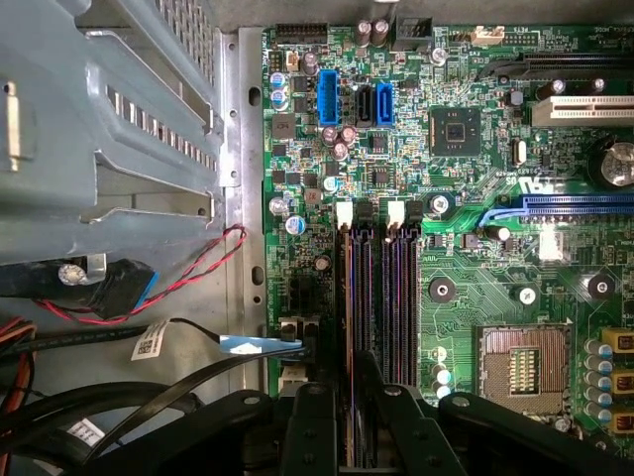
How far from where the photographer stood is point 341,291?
167 millimetres

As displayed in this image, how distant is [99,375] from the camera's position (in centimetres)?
19.0

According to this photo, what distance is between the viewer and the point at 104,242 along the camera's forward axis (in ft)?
0.266

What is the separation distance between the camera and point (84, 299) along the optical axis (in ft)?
0.426

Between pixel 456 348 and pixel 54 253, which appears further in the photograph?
pixel 456 348

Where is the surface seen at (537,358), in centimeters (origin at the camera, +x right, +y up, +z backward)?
(10.2, -5.4, -18.0)

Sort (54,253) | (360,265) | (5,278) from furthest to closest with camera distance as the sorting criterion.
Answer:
(360,265)
(5,278)
(54,253)

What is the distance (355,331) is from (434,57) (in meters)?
0.125

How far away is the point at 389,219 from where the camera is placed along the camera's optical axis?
160 millimetres

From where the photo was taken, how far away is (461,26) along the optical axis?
17.5 centimetres

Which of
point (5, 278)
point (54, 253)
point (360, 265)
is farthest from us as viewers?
point (360, 265)

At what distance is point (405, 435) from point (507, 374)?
11.8cm

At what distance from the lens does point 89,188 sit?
69 millimetres

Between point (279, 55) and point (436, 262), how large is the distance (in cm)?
11.6

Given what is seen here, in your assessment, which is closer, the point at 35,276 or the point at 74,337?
the point at 35,276

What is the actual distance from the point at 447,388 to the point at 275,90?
15.3 centimetres

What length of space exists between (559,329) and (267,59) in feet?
0.591

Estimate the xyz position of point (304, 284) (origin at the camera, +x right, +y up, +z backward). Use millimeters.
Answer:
(-6, -18, -173)

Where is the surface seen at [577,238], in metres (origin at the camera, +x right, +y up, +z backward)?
(0.120, 0.002, -0.180)

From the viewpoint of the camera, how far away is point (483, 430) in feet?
0.306

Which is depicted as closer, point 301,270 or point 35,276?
point 35,276

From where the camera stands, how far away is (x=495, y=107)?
176 millimetres

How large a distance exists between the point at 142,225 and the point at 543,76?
0.584 feet
